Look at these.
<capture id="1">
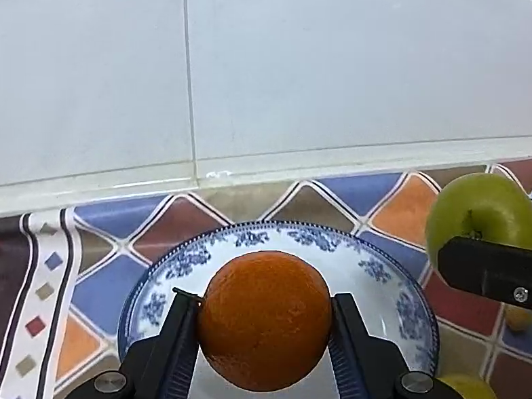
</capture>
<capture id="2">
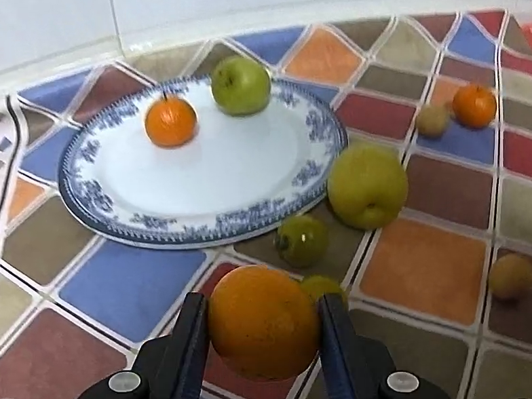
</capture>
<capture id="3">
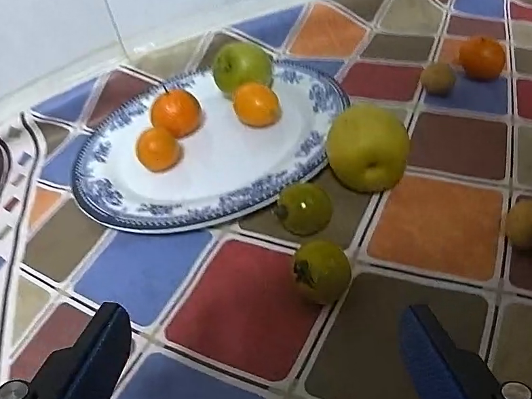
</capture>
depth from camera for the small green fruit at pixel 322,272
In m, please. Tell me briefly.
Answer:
The distance from the camera to the small green fruit at pixel 322,272 is 0.179 metres.
